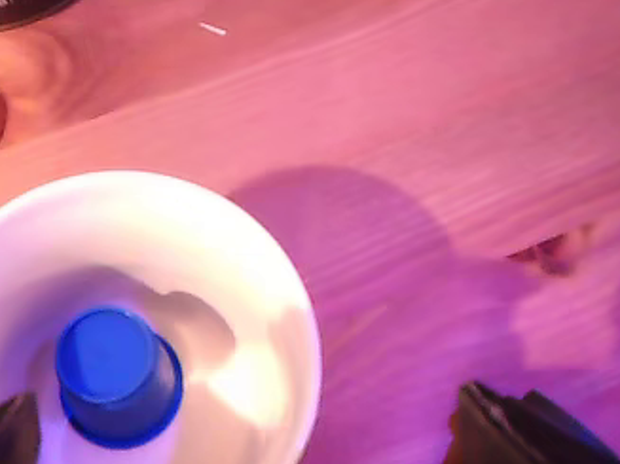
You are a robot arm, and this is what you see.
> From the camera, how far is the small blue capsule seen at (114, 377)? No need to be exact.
Close to 20 centimetres.
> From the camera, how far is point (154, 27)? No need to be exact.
Close to 29 centimetres.
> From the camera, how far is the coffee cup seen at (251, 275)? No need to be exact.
Close to 18 centimetres.
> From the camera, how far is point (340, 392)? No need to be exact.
Close to 25 centimetres.
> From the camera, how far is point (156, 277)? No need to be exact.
Close to 21 centimetres.
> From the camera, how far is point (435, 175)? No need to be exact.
Close to 28 centimetres.
